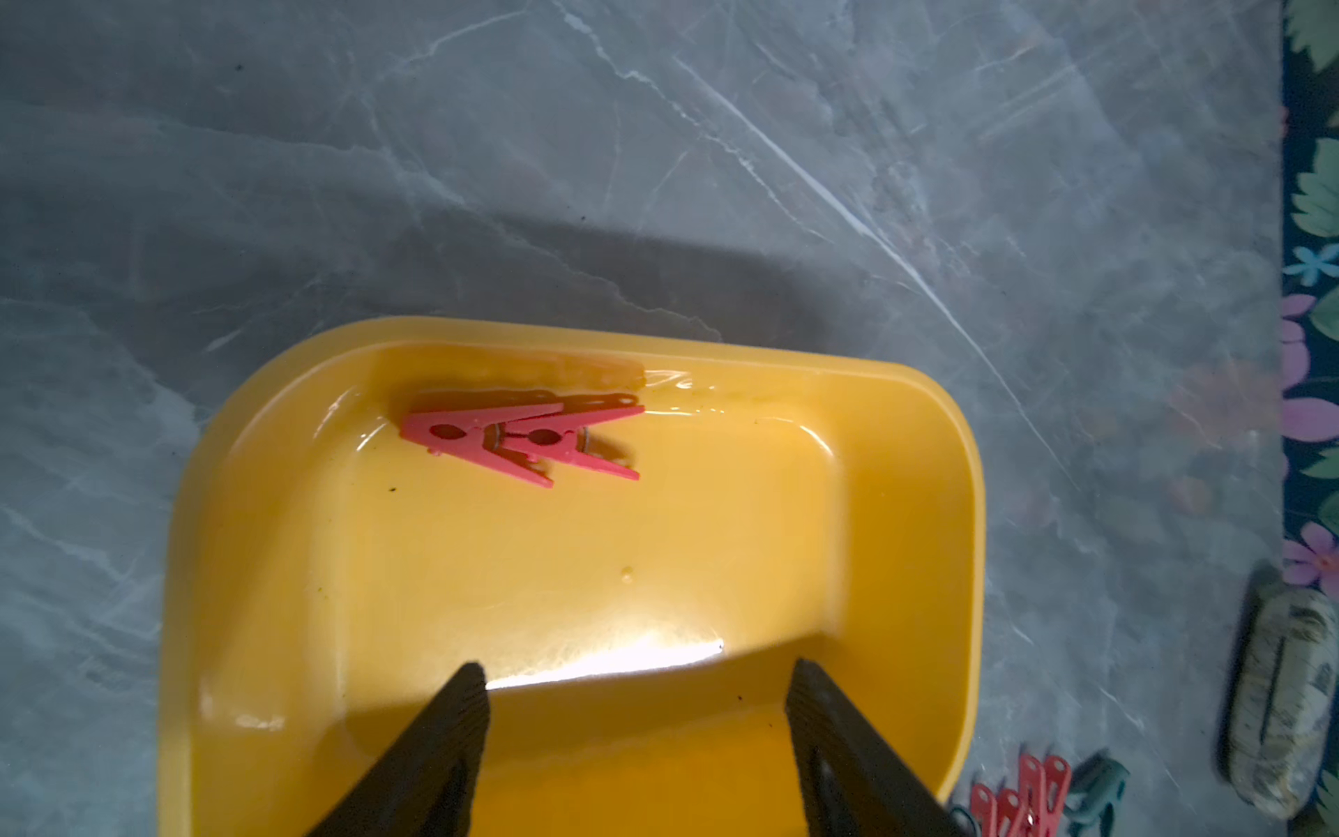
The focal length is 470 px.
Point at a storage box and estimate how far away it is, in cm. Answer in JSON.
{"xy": [550, 566], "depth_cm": 18.6}
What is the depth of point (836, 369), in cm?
15.3
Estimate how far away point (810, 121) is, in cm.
23.4
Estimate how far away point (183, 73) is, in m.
0.15
